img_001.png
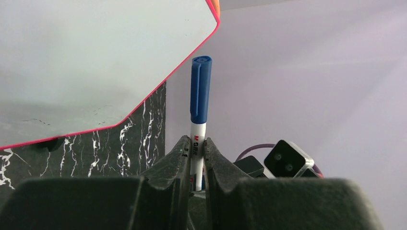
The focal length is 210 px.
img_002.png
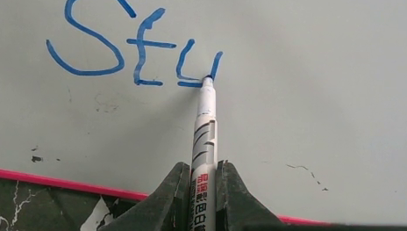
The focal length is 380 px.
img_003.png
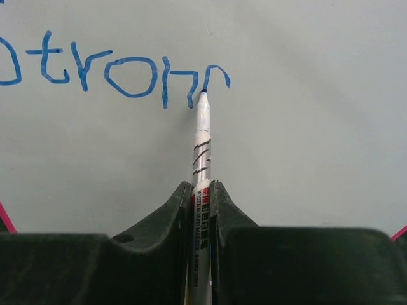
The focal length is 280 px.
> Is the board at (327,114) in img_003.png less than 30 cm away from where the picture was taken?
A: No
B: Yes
B
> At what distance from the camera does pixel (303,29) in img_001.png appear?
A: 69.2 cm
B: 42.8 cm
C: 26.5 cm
A
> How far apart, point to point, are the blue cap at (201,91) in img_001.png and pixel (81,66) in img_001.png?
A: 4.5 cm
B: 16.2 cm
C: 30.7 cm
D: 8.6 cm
B
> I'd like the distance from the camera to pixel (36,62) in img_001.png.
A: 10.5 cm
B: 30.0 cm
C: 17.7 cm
C
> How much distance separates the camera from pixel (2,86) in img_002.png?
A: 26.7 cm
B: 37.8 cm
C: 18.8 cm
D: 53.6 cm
C
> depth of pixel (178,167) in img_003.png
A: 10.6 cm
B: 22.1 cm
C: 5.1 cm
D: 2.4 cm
B
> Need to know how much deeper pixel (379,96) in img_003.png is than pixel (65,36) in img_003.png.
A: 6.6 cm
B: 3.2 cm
B
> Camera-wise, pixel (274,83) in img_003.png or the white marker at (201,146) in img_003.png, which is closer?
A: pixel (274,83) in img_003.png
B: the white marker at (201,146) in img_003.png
B
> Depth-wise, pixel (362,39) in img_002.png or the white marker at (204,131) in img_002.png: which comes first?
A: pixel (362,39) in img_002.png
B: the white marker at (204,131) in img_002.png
B
